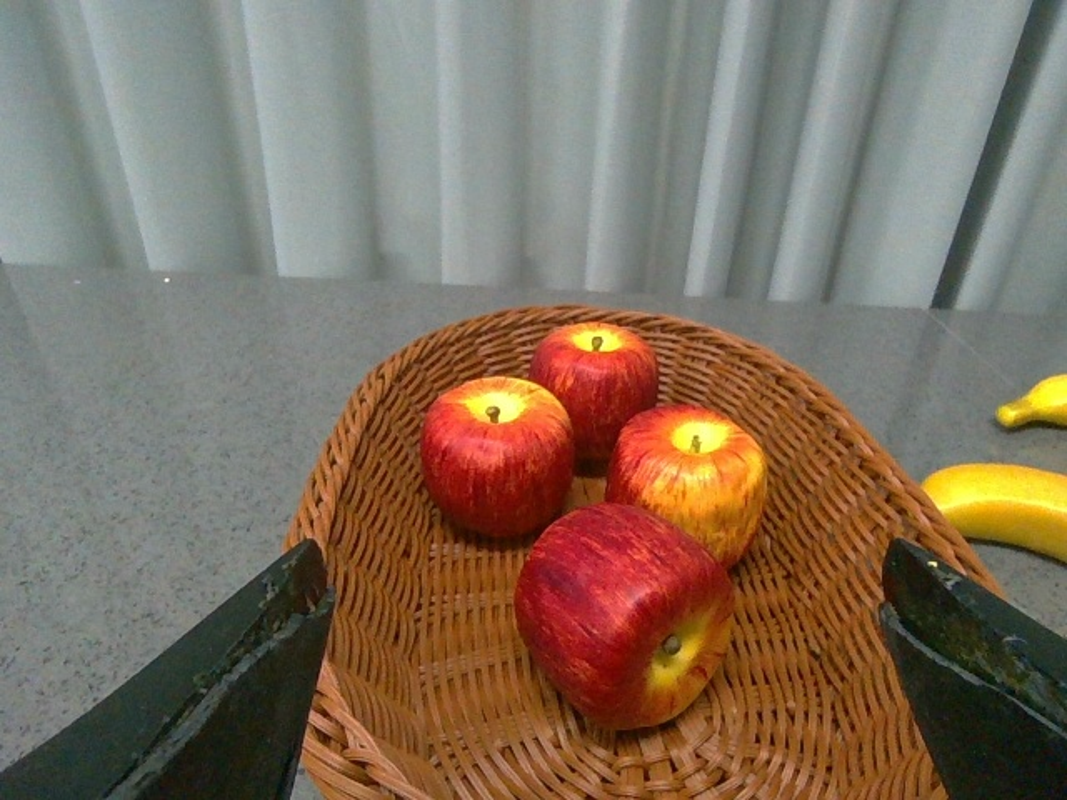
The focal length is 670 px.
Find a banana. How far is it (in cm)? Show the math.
Location: (1009, 504)
Edge pixels: (989, 540), (1009, 464)
Apparent size = sqrt((1009 - 989)^2 + (540 - 464)^2) = 79 px
Physical size: about 4.1 cm
Depth = focal length * physical size / apparent size = 670 * 4.1 / 79 = 34.8 cm
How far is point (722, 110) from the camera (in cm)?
57.1
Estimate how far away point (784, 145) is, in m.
0.608
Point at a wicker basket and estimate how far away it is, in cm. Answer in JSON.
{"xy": [435, 707], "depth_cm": 23.4}
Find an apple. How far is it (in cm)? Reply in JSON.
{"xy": [497, 437], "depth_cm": 27.9}
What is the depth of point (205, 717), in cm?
6.4
